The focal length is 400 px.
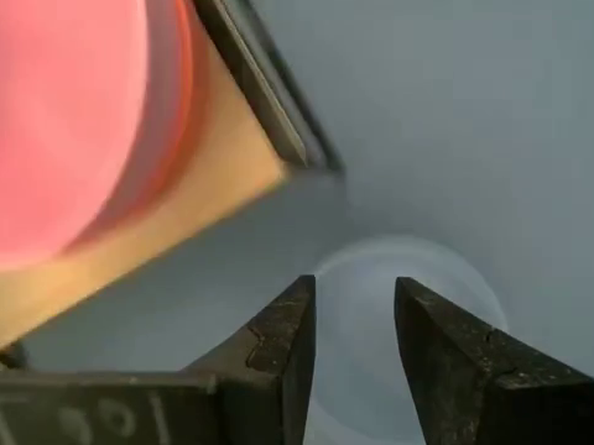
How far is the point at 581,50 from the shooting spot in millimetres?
316

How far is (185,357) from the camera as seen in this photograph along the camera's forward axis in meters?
0.40

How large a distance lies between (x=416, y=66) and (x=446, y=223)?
140mm

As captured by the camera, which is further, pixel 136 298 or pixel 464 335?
pixel 136 298

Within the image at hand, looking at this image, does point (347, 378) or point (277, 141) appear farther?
point (347, 378)

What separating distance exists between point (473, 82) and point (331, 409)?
0.32 metres

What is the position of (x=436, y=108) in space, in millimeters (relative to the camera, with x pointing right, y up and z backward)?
(121, 100, -342)

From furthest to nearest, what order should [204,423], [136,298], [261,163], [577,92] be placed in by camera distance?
[136,298], [577,92], [261,163], [204,423]

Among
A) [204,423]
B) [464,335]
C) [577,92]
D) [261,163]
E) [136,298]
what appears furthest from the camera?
[136,298]

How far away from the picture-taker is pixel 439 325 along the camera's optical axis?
7.2 centimetres

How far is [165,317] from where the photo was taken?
403 mm

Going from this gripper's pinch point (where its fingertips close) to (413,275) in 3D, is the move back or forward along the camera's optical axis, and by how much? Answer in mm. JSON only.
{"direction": "forward", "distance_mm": 242}

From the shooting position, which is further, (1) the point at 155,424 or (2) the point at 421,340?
(2) the point at 421,340

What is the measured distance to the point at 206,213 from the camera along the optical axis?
0.23 m

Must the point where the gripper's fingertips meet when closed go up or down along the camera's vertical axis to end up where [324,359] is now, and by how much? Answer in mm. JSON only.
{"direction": "down", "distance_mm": 106}

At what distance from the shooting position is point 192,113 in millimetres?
222

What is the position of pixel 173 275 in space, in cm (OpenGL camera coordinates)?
(-12.0, -5.1, -40.0)

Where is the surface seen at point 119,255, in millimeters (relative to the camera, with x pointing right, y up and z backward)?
(-104, -19, -241)

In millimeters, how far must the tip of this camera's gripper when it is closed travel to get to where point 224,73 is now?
158

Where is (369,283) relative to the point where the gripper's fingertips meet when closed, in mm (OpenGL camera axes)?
(49, -36, -249)

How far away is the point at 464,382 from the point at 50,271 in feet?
0.86

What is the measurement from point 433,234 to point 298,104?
0.17 meters

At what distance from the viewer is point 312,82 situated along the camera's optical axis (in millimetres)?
364

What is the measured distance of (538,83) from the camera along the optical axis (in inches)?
12.77

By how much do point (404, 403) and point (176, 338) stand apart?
225 mm

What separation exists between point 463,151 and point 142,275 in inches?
12.94

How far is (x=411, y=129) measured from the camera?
348 mm
